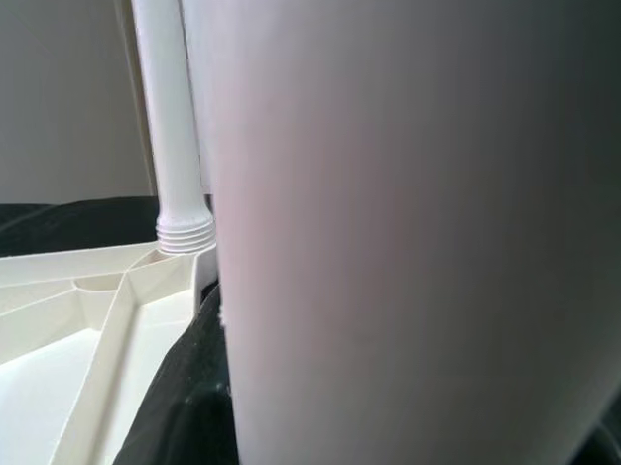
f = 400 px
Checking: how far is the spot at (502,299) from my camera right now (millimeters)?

57 millimeters

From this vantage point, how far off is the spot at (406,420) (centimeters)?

6.5 centimeters

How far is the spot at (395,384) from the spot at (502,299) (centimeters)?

2.1 centimeters

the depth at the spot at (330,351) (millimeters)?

62 millimeters

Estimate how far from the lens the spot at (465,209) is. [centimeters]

5.3 centimeters

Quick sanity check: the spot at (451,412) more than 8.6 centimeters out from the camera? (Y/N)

N

